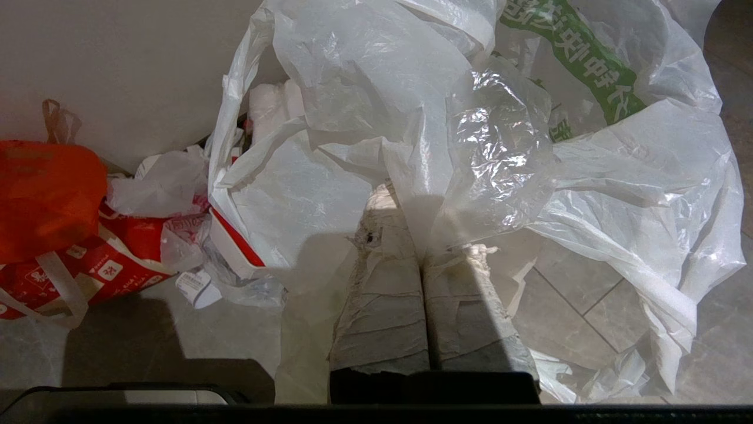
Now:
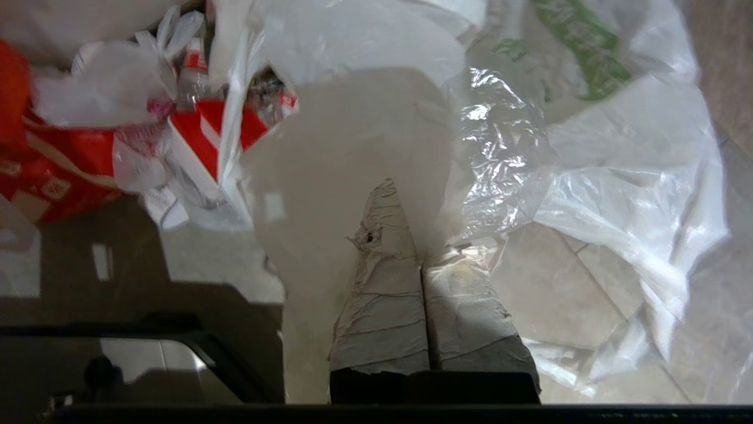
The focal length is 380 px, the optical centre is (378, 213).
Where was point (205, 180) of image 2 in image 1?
[237, 259]
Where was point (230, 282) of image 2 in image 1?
[254, 358]
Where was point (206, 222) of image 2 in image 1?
[236, 298]
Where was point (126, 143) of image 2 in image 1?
[172, 231]
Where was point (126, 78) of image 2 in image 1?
[180, 177]
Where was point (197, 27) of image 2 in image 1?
[237, 139]
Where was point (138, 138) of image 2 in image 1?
[182, 228]
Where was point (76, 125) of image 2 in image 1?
[137, 214]
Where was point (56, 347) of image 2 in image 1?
[102, 400]
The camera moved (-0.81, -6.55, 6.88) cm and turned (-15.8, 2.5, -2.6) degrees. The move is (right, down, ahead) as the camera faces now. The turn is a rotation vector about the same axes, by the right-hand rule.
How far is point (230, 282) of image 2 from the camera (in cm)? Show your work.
Same point in image 1: (254, 358)
Lens distortion: small
With the camera's turn undone = (254, 358) rotated by (15.8, -2.5, 2.6) degrees = (240, 242)
Shift in y = 242 - 282 = -40 px
Pixels from centre = 242 - 213 = 29 px
Depth = (focal length * move down - pixels from centre * move ahead) / shift = (380 * (-6.55) - 29 * 6.88) / (-40) = (-2489 - 199.52) / (-40) = -2688.52 / (-40) = 67.2 cm
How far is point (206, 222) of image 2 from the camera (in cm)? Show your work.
Same point in image 1: (236, 298)
Lens distortion: small
With the camera's turn undone = (236, 298) rotated by (15.8, -2.5, 2.6) degrees = (219, 186)
Shift in y = 186 - 222 = -36 px
Pixels from centre = 186 - 213 = -27 px
Depth = (focal length * move down - pixels from centre * move ahead) / shift = (380 * (-6.55) - (-27) * 6.88) / (-36) = (-2489 - (-185.76)) / (-36) = -2303.24 / (-36) = 64.0 cm
